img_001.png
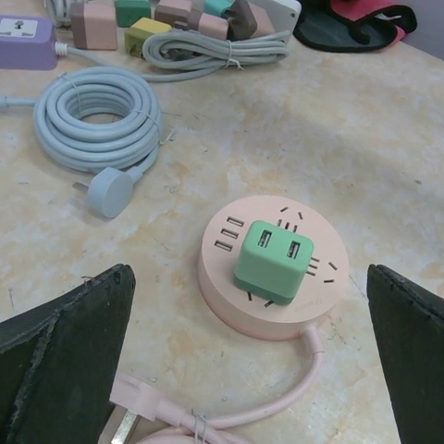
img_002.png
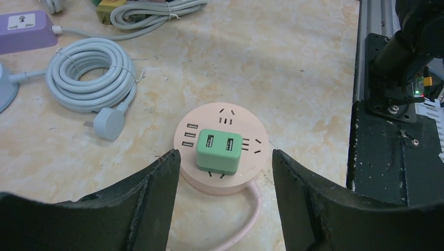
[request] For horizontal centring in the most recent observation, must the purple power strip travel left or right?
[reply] Right
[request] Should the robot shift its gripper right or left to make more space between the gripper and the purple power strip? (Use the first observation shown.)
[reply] Right
